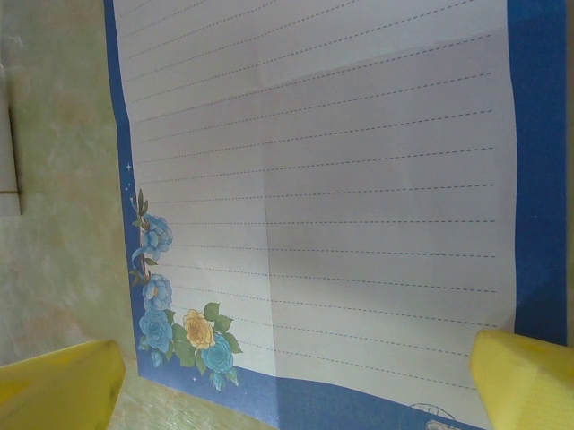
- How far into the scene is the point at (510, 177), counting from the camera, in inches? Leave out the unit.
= 3.4
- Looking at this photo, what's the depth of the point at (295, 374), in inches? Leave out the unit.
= 5.0
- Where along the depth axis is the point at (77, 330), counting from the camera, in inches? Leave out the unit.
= 7.9
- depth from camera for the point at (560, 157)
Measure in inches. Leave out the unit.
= 3.2
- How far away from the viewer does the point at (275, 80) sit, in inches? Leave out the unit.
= 4.7
